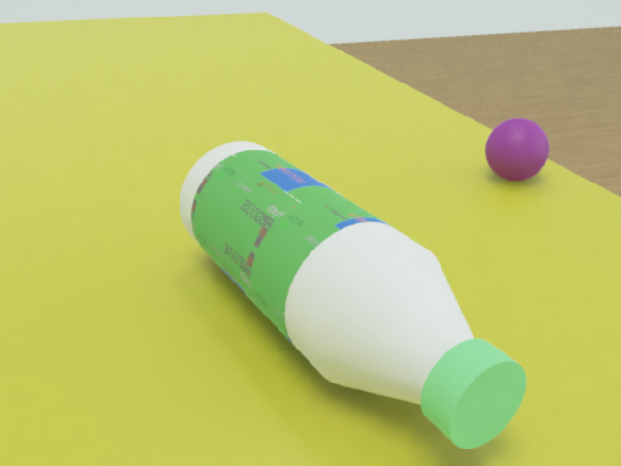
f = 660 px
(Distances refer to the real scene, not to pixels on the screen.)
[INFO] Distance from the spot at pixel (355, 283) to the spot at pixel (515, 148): 9 in
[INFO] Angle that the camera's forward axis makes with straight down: 64°
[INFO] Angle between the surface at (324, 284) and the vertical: 38°
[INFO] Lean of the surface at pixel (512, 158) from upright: 1°
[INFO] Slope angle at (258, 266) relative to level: 73°
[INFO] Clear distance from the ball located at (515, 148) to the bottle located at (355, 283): 6 in
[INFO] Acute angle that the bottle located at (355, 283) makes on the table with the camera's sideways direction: 60°
